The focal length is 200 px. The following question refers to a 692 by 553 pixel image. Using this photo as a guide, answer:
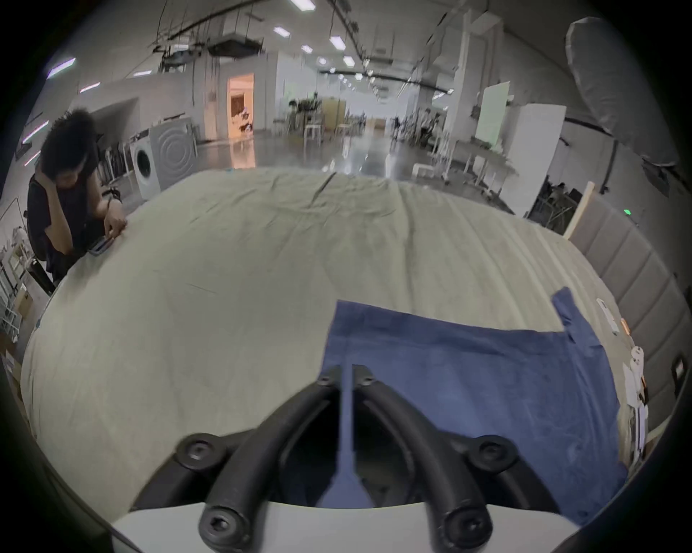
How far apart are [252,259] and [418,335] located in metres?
0.255

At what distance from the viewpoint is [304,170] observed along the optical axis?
668 millimetres

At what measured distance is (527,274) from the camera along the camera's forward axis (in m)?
0.359

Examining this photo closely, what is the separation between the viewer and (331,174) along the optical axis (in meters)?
0.646

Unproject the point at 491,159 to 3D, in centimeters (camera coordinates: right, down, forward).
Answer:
(217.3, -177.8, 224.4)

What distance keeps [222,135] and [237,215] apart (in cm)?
728.6

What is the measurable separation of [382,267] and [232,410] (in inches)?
10.59

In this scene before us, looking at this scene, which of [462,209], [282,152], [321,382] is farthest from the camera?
[282,152]

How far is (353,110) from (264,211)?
6699mm

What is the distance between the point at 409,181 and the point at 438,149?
3399mm

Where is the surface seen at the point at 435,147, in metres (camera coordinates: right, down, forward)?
(2.499, -3.639, 4.666)

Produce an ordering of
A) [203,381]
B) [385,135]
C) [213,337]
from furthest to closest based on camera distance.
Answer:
[385,135], [213,337], [203,381]

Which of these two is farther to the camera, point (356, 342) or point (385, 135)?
point (385, 135)

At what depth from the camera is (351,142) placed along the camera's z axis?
4.329m

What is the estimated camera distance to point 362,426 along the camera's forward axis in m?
0.076

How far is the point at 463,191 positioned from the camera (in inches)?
99.43

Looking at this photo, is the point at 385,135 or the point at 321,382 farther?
the point at 385,135

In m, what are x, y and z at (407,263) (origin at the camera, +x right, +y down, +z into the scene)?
(0.100, -0.022, 0.326)

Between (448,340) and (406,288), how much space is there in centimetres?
9.9

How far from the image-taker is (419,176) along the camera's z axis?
2.643 meters

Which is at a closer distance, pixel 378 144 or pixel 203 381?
pixel 203 381

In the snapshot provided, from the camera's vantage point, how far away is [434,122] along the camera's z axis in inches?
185.84

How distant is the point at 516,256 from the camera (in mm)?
406
